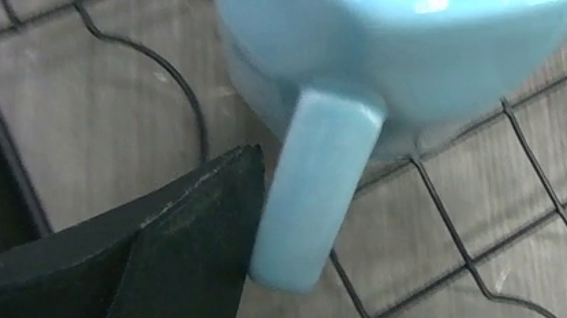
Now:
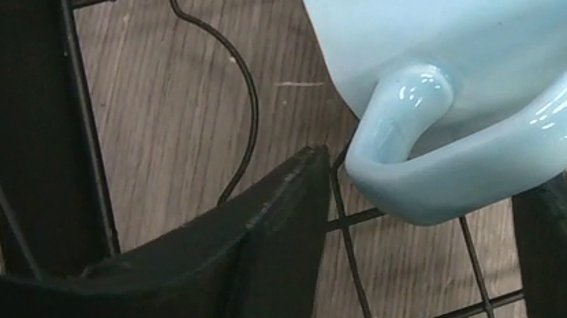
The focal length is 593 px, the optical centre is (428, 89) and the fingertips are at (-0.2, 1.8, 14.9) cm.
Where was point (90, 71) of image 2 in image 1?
[7, 114]
